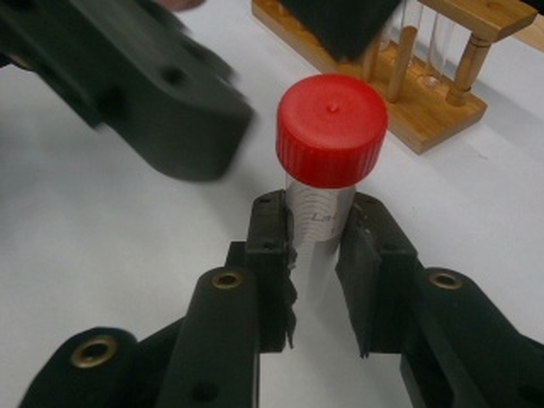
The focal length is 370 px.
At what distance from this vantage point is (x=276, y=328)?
3.15 inches

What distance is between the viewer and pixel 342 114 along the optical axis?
6.0 cm

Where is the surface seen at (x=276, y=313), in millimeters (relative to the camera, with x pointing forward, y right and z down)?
(78, 1, 23)

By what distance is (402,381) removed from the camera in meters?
0.182

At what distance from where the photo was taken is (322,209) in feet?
0.249

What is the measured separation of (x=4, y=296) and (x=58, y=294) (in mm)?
32

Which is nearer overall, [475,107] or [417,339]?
[417,339]

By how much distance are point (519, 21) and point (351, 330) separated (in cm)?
20.3

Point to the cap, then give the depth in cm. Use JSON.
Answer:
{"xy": [332, 128], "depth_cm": 5.9}

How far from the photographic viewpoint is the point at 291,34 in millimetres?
340

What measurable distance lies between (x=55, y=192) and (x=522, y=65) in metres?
0.397

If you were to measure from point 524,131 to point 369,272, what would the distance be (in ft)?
0.892

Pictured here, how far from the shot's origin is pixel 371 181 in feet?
0.839

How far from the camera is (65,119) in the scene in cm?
30.2

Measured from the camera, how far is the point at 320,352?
0.630 ft

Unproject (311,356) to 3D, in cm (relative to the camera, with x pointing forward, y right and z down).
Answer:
(19.1, 2.1, 7.9)

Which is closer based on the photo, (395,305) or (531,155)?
(395,305)

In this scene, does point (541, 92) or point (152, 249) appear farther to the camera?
point (541, 92)
